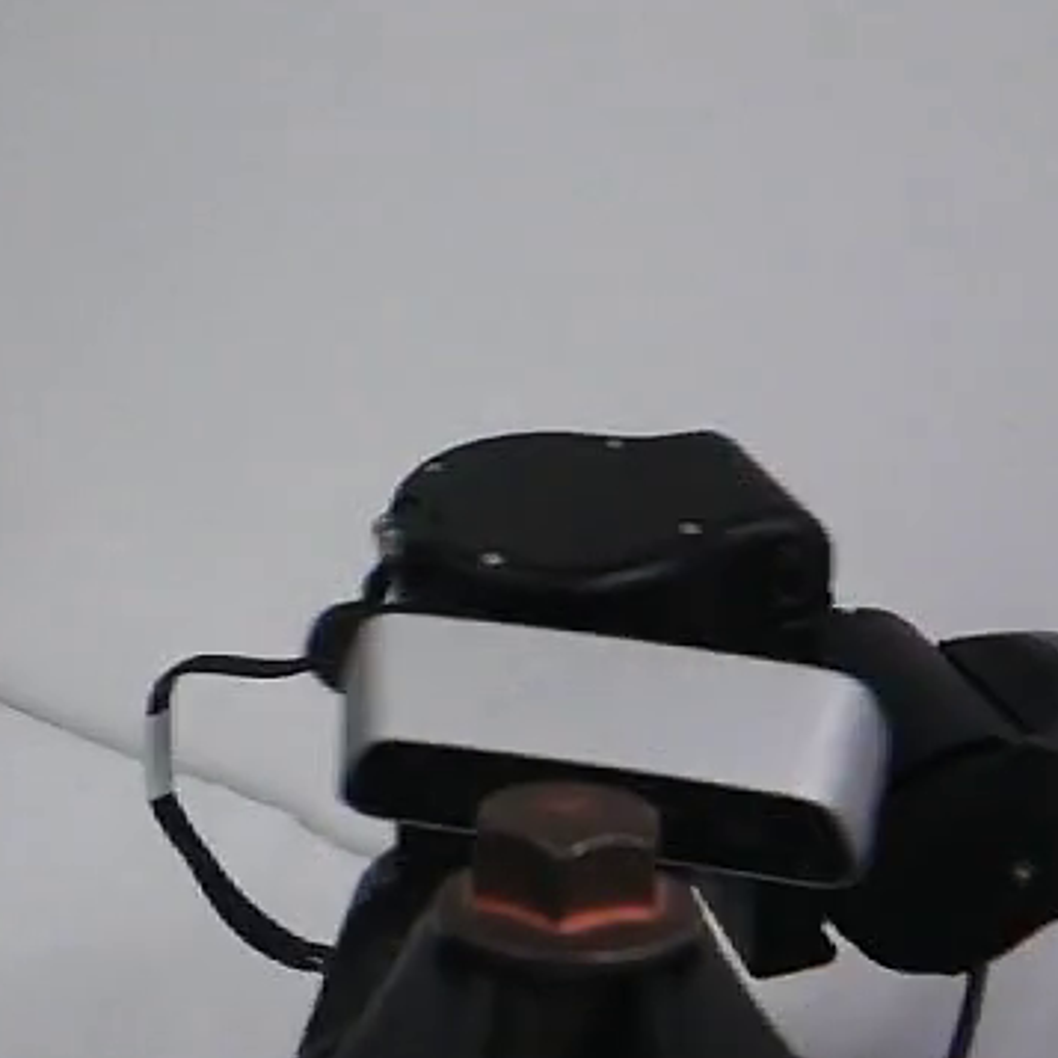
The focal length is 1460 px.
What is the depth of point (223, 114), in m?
0.631
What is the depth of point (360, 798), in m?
0.209
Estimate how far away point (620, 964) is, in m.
0.099
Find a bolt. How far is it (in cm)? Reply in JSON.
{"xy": [561, 852], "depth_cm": 10.0}
